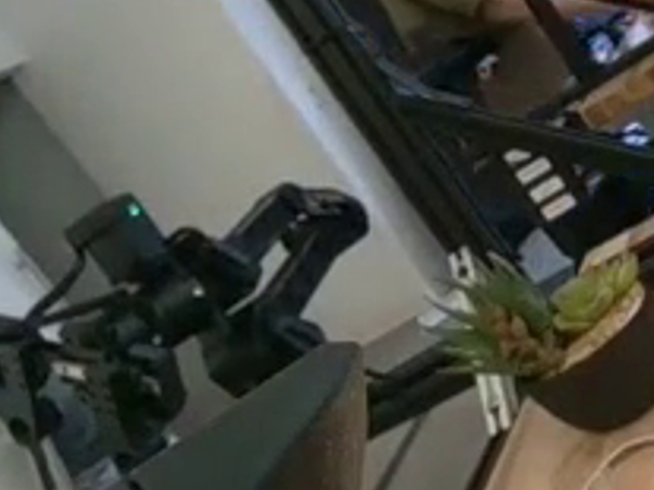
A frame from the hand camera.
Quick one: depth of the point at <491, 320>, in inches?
It's roughly 24.1 in from the lens.
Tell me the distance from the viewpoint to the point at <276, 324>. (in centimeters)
It's 90.0 cm away.
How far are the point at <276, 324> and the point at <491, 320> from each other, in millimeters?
Approximately 321 mm.
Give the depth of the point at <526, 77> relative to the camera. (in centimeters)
About 218.6 cm.
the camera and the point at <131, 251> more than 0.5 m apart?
yes
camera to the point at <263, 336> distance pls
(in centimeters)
Roughly 89.5 cm.
